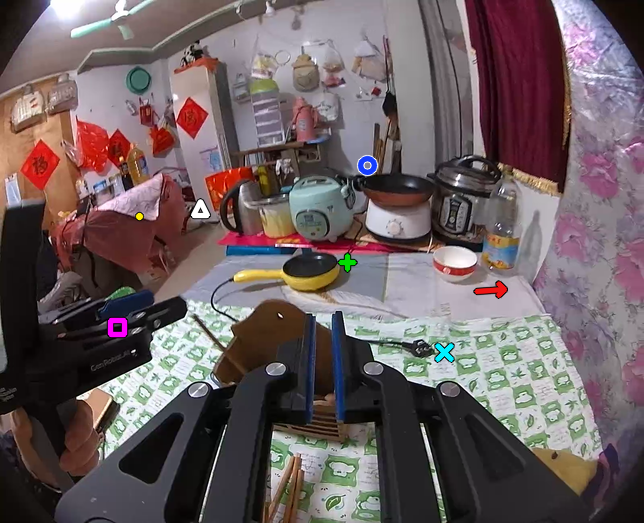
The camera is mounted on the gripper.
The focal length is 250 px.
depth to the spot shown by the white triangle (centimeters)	253
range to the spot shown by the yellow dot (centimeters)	133
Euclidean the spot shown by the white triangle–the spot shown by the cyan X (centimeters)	279
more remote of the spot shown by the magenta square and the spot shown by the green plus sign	spot shown by the green plus sign
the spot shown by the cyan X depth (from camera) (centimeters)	37
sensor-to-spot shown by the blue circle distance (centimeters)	223
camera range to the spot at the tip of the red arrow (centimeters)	50
